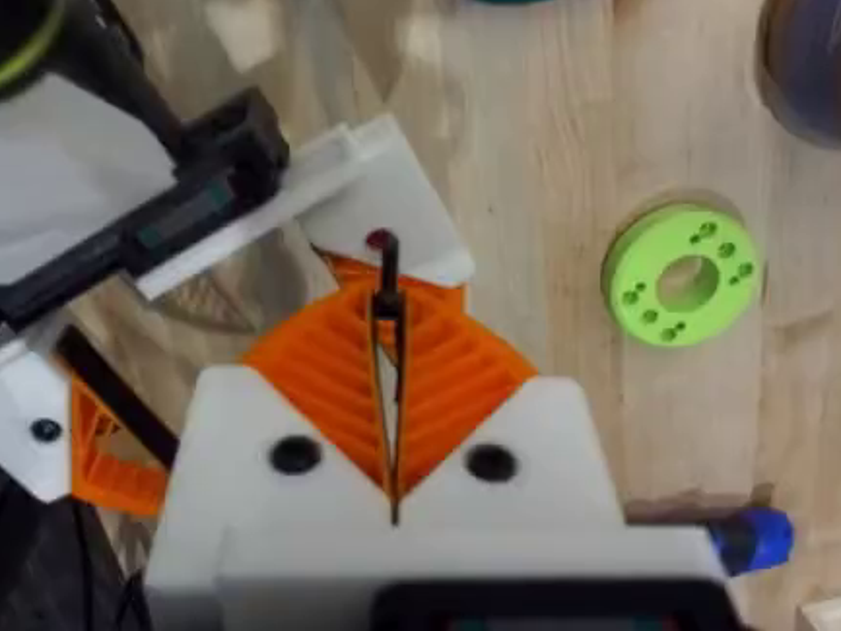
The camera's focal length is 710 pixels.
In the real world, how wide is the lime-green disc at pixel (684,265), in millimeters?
88mm.
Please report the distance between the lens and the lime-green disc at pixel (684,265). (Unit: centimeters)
43cm.
